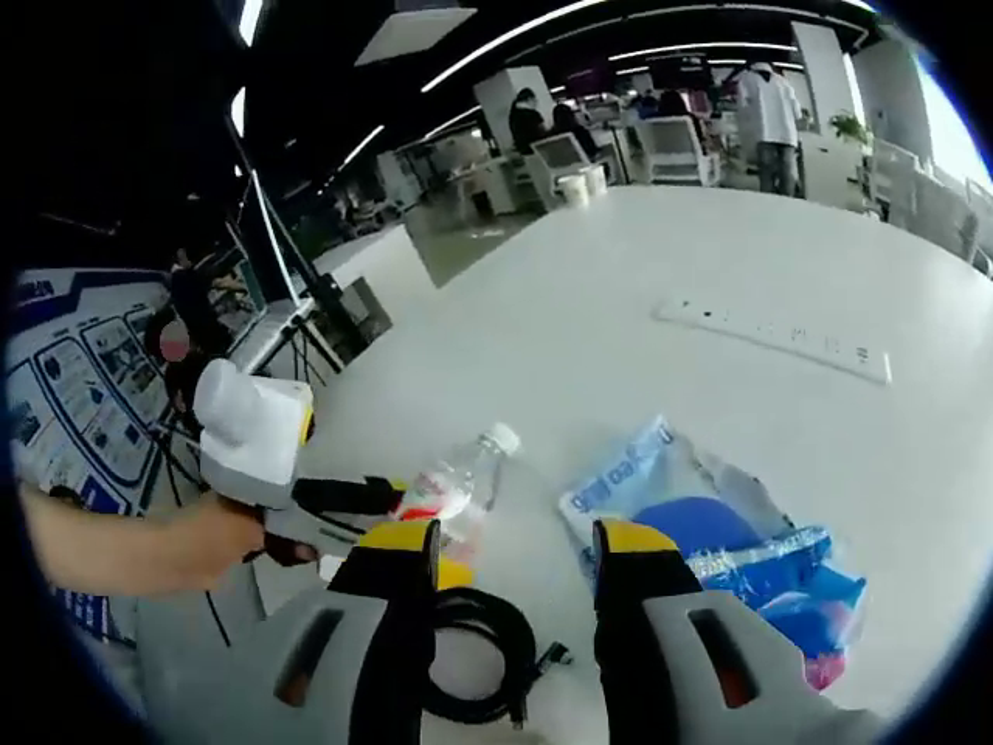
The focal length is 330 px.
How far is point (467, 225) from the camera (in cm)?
424.4
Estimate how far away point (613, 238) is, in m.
0.550
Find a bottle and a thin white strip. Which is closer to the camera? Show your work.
Bottle: at (453, 492), depth ≈ 21.8 cm
Thin white strip: at (474, 109), depth ≈ 406.1 cm
Comparison: 21.8 < 406.1
Closer to the camera: bottle
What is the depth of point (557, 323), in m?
0.409
